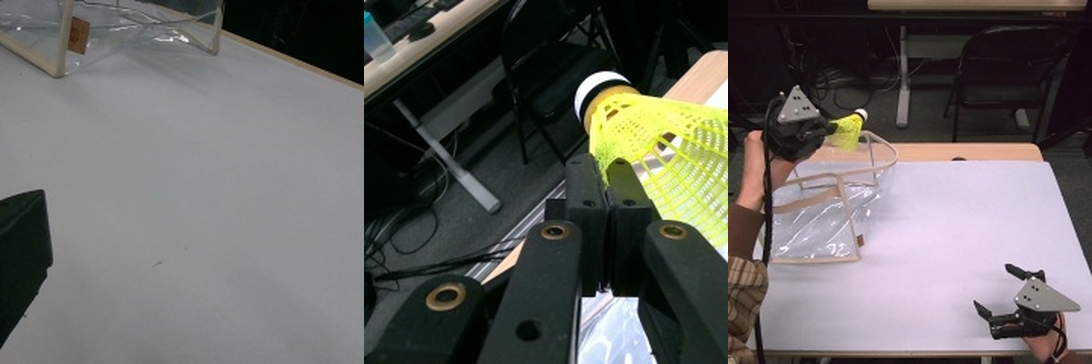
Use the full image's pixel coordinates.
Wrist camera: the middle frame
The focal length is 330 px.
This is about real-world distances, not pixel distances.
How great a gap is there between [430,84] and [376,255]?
0.879 meters

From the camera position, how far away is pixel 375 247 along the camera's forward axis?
172.9 centimetres

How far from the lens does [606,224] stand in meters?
0.086

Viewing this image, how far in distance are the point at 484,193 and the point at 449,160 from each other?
261 millimetres

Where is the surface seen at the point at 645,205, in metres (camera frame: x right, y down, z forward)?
(0.025, 0.006, 0.082)

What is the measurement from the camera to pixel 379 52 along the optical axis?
1.109 meters

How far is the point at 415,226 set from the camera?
171.3cm

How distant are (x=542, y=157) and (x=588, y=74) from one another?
0.567 meters

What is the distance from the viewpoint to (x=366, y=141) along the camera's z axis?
1658 millimetres

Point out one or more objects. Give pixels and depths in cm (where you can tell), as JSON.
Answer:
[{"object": "blue bottle", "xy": [369, 35], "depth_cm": 106.9}, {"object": "folding chair", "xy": [555, 69], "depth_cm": 126.8}, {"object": "skirt", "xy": [699, 162]}]

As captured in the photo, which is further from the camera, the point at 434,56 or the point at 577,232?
the point at 434,56

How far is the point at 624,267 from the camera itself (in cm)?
8.4

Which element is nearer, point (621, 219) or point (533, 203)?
point (621, 219)

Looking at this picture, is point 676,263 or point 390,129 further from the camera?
point 390,129

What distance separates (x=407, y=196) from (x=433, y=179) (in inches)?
10.07

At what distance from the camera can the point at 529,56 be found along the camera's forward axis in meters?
1.423

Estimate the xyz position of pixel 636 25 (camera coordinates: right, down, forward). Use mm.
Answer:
(396, -687, 1408)

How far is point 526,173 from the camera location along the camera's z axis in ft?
5.316
